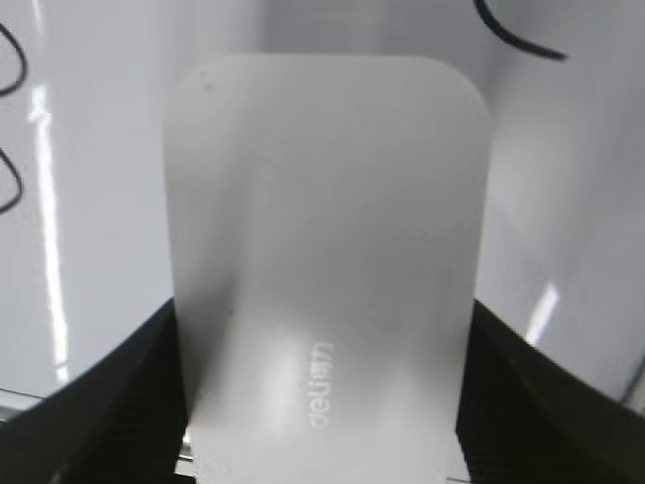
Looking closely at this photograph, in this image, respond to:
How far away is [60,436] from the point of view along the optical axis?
0.068 metres

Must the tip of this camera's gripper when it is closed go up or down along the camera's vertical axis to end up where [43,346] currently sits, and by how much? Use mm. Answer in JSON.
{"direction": "down", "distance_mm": 31}

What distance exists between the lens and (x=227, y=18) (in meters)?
0.160

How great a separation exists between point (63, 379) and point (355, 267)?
0.203 m

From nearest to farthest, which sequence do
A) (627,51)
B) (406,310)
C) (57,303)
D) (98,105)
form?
(406,310) → (627,51) → (98,105) → (57,303)

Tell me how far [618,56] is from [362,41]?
79 mm

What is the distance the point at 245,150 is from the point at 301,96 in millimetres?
14

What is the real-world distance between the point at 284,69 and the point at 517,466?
0.074 metres

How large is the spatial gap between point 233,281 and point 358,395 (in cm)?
3.7

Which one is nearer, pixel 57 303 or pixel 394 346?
pixel 394 346

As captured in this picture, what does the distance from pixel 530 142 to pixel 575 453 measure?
12.6 cm

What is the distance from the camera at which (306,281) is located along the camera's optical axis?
0.097m

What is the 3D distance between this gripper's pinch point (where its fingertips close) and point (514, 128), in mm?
97

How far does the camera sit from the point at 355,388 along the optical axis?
10.7cm

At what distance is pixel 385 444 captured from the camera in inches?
4.41

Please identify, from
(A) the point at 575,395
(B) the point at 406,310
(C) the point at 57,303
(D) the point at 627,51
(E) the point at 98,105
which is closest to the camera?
(A) the point at 575,395

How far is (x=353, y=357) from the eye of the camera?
10.4 cm

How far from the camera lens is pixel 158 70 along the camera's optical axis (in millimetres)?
170

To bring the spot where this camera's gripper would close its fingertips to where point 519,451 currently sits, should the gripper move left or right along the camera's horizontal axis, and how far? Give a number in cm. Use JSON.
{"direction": "right", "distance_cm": 3.1}

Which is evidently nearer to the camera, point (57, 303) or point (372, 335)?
point (372, 335)

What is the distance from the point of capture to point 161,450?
94mm

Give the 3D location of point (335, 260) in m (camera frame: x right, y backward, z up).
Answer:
(0.002, -0.096, -0.007)

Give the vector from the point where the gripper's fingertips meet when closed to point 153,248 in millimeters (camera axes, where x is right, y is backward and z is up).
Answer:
(-68, -79, 15)

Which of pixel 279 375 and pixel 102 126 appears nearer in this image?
pixel 279 375

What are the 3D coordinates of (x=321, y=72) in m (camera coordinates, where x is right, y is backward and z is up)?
(-0.001, -0.086, 0.026)

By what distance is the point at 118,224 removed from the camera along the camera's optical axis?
0.197m

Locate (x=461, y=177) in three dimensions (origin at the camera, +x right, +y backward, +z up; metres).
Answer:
(0.025, -0.092, 0.008)
